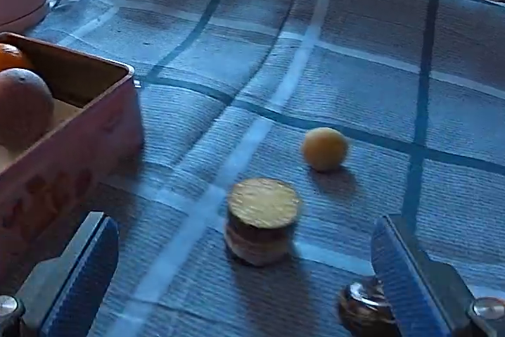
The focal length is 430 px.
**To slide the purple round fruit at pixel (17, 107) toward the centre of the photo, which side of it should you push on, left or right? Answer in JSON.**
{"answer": "left"}

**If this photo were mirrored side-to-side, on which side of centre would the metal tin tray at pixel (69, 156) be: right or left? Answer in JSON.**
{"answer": "right"}

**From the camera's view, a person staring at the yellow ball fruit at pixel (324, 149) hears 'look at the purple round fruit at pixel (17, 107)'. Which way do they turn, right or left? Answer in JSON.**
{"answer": "left"}

